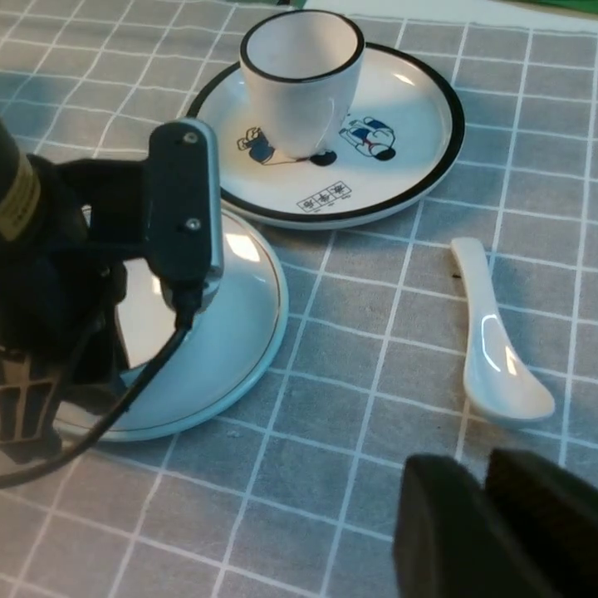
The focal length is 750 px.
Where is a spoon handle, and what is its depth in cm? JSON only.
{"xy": [468, 252], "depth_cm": 45.9}
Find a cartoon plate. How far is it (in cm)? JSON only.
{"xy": [391, 152], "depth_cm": 52.5}
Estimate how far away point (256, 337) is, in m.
0.437
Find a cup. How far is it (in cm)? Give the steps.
Location: (302, 46)
Edges: (241, 68), (354, 95)
Size in the image = sqrt((354 - 241)**2 + (95 - 68)**2) = 116 px
Real size ~ 7.5 cm
Distance = focal length * real size / size in the image = 750 * 7.5 / 116 = 48.5 cm
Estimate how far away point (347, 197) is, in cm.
50.5
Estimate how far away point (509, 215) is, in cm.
48.6
